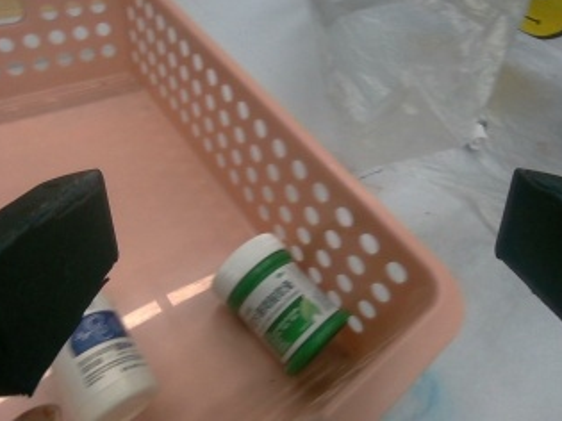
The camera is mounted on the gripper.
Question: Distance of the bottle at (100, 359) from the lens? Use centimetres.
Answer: 14cm or so.

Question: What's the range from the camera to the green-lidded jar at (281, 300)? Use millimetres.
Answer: 164mm or so.

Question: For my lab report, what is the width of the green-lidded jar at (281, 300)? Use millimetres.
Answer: 34mm, roughly.

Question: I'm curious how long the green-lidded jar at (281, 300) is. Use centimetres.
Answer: It's 5cm long.

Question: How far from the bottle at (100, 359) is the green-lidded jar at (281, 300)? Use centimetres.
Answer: Looks like 7cm.

